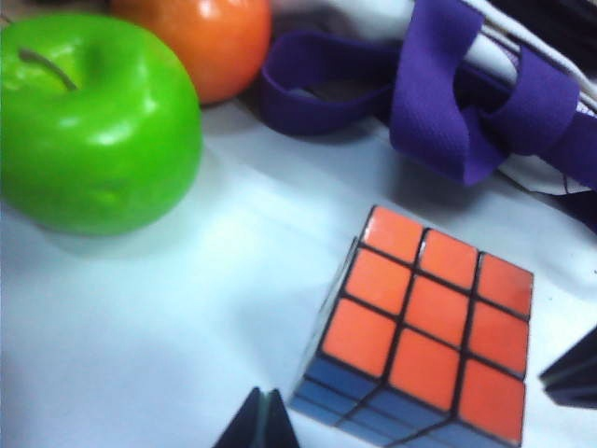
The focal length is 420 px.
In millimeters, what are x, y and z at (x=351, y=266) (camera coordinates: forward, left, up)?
(130, -14, -13)

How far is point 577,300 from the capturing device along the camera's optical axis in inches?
8.10

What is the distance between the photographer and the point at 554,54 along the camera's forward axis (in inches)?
7.99

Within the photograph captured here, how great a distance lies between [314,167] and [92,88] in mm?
114

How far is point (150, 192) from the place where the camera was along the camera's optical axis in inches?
6.28

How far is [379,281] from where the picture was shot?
0.423ft

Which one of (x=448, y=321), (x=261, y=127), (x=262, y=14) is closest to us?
(x=448, y=321)

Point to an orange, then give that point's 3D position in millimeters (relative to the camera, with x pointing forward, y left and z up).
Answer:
(210, 42), at (191, 43, 82)

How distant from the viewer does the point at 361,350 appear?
117 mm

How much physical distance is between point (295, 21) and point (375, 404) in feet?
0.604

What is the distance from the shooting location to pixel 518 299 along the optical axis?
0.134 m

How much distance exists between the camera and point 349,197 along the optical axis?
218 mm

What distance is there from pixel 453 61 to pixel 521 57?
3.2cm

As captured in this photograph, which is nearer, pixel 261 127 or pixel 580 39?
pixel 261 127

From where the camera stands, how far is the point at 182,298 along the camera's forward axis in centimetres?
17.2

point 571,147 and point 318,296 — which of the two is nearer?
point 318,296

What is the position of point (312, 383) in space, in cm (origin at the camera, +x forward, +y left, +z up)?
(13.0, -0.2, -4.8)

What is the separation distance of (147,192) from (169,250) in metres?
0.034
